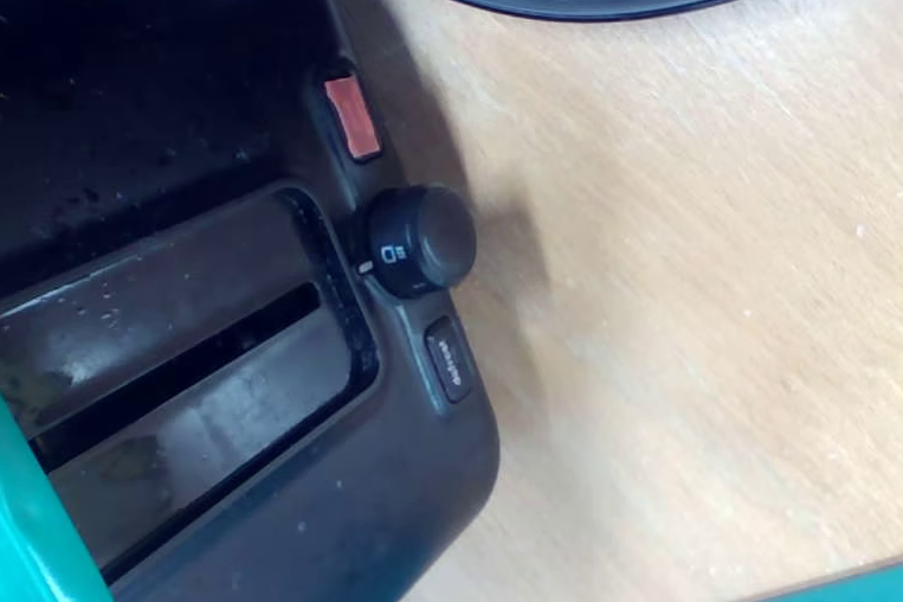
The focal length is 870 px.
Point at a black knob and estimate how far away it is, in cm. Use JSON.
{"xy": [419, 216], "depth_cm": 27.0}
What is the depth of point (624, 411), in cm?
33.9
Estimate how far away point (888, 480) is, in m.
0.293
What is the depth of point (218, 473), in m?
0.225
